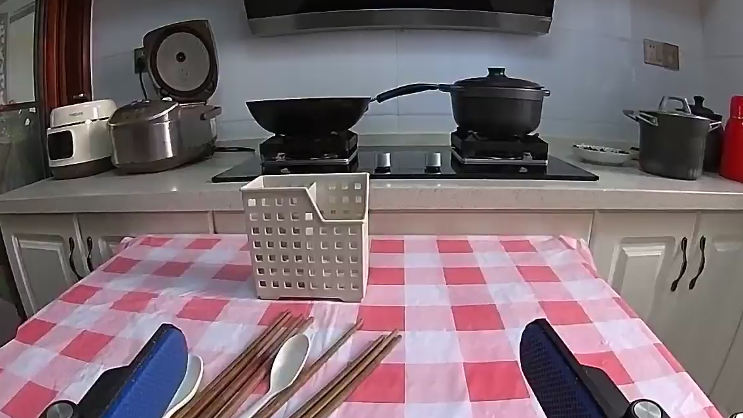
1. In this wrist-camera shot, is the rice cooker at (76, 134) to the right or the left of the beige perforated utensil basket at (306, 223)?
Left.
2. Compared with the rice cooker, which side is the black pot at (673, 137) on in the image, left or right?
Right.
3. Would carrying the beige perforated utensil basket at (306, 223) to the black pot at (673, 137) move it farther from the camera or closer to the camera?
Farther.
